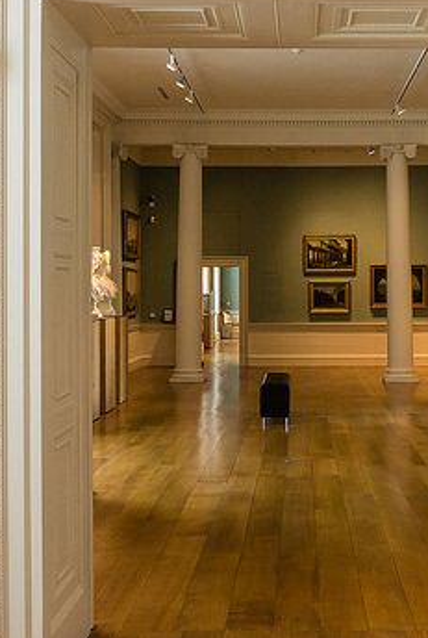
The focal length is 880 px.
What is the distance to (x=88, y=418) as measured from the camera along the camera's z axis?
179 inches

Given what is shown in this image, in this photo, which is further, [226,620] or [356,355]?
[356,355]

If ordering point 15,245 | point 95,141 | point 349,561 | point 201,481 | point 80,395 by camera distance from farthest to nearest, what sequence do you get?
1. point 95,141
2. point 201,481
3. point 349,561
4. point 80,395
5. point 15,245

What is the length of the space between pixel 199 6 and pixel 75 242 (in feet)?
4.23

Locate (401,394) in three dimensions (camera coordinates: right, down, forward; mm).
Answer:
(3031, 1212, 14098)

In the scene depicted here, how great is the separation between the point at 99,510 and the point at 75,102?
146 inches

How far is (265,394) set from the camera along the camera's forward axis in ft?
36.0

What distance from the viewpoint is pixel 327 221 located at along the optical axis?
63.1ft

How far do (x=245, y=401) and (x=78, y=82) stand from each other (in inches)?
370

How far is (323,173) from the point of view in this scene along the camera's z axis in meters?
19.2

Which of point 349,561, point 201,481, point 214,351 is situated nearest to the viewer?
point 349,561

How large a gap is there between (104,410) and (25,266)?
8522 millimetres

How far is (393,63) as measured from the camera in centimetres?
1055

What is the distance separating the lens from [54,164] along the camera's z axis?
399 cm

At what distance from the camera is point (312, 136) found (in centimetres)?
1394

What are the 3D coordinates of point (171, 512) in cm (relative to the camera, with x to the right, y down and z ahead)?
(-32, 149, 689)

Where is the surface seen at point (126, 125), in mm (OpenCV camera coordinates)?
(-1413, -3154, 14224)

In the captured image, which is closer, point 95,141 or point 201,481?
point 201,481

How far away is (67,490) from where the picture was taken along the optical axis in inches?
167

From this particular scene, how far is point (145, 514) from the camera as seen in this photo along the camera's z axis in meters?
6.86

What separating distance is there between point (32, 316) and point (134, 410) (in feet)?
28.9

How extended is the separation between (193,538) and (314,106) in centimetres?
885

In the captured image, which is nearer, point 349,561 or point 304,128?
point 349,561
